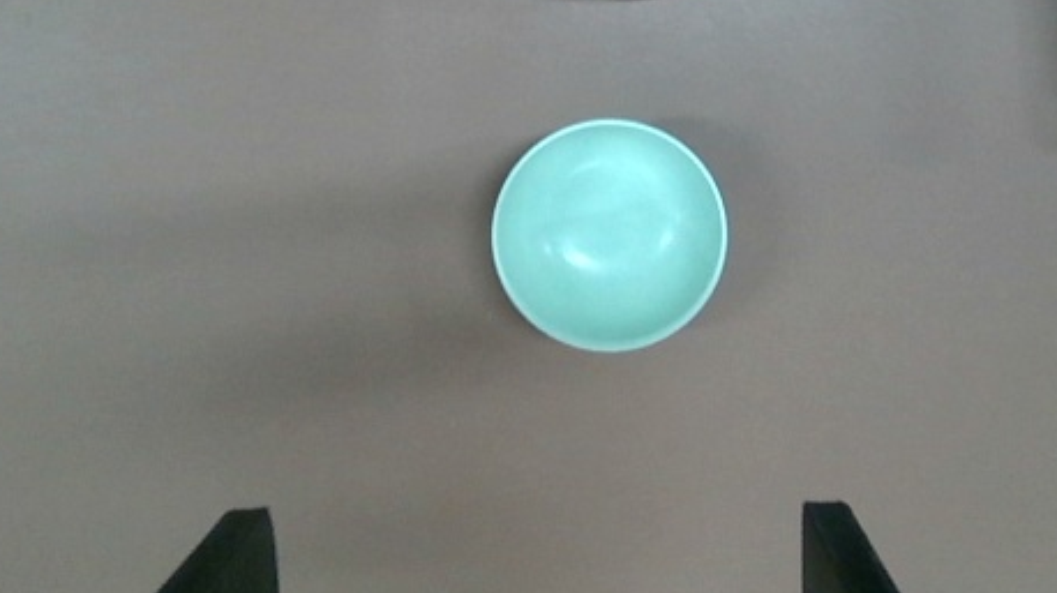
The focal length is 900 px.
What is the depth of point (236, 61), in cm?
54.9
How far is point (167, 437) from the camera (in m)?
0.585
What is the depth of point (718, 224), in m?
0.535
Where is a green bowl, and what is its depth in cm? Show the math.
Pixel: (610, 215)
Edges: (492, 236), (725, 236)
Size in the image = 725 - 492 = 233 px
Actual size ≈ 13.9 cm
Depth = focal length × actual size / size in the image = 900 × 13.9 / 233 = 53.7 cm
